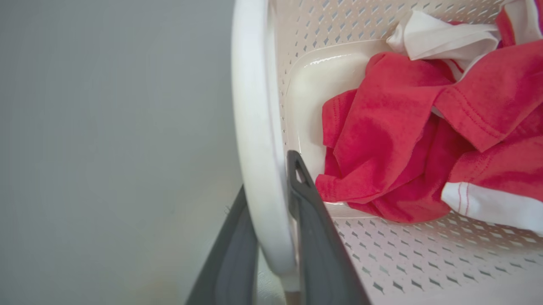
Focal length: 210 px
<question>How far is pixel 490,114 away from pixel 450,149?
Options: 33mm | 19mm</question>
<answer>33mm</answer>
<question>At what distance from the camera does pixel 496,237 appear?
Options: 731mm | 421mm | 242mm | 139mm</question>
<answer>139mm</answer>
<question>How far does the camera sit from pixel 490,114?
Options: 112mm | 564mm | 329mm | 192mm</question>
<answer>112mm</answer>
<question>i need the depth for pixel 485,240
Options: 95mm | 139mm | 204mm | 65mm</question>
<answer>139mm</answer>
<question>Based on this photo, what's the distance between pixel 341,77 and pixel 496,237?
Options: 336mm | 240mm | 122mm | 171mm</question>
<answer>171mm</answer>
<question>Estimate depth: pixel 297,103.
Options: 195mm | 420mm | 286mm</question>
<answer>195mm</answer>
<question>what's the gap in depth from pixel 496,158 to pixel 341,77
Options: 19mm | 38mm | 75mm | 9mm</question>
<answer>75mm</answer>
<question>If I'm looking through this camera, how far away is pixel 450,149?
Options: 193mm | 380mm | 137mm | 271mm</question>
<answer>137mm</answer>
